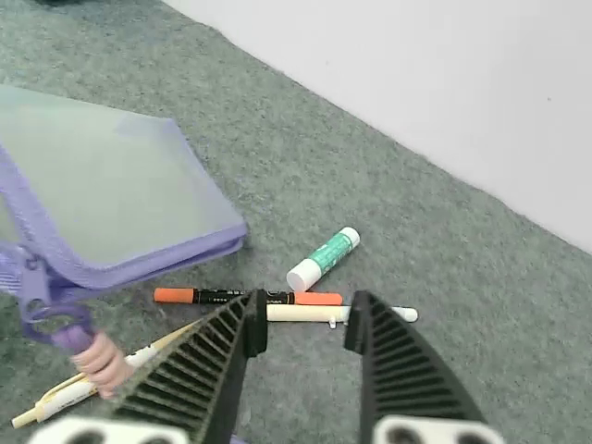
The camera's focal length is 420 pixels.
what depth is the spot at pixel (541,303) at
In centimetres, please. Estimated at 43 cm.
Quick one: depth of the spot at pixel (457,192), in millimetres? About 510 mm from the camera.
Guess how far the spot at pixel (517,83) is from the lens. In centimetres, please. Depth: 45 cm.
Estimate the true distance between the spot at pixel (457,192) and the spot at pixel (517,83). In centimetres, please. The distance is about 13 cm.
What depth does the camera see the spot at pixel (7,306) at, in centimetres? The depth is 26 cm.
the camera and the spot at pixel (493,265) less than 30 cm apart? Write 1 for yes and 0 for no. 0
